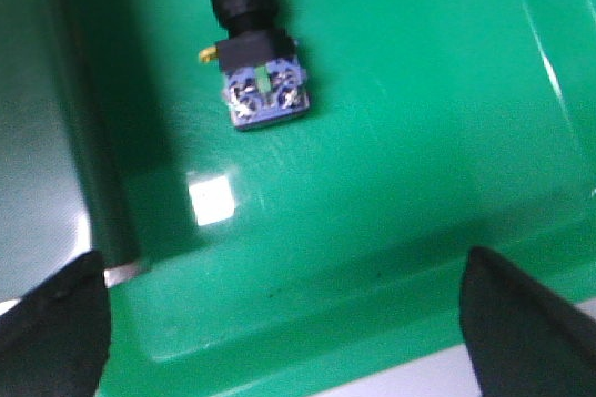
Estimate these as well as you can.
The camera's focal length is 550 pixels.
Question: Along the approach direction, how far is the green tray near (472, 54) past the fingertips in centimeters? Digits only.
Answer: 16.1

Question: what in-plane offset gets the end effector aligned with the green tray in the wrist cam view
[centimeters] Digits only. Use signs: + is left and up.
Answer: [-8.5, +1.8]

